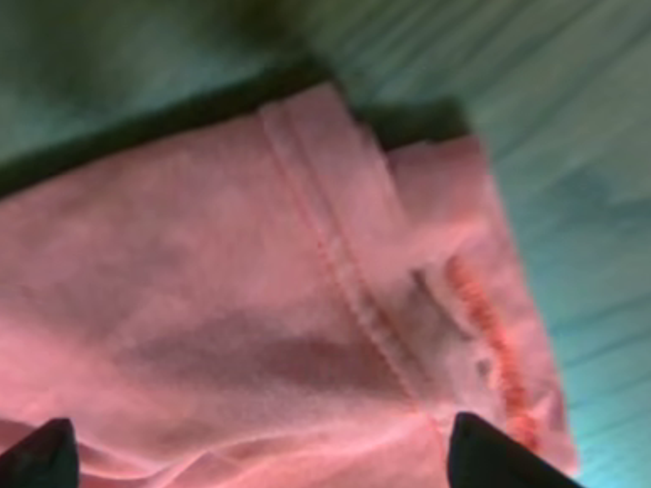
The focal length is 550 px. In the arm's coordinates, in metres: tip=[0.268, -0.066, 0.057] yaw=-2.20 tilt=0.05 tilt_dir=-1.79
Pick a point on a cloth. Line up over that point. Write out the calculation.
Cloth: pixel (239, 297)
Where the gripper would land: (250, 296)
Gap right in the picture ~ -0.003 m
Gap up in the picture ~ 0.000 m
Picture right, in the arm's axes = (cos(yaw), sin(yaw)) = (cos(-2.20), sin(-2.20)) = (-0.589, -0.808)
Picture up, in the arm's axes = (-sin(yaw), cos(yaw)) = (0.808, -0.589)
Move = gap right * picture right + gap up * picture up = -0.003 * (-0.589, -0.808) + 0.000 * (0.808, -0.589) = (0.002, 0.002) m
New position = tip + move = (0.268, -0.066) + (0.002, 0.002) = (0.270, -0.064) m
Distance to move = sqrt(0.002**2 + 0.002**2) = 0.003 m
Lined up before the move (within 0.02 m)? 0.003 < 0.02, so yes
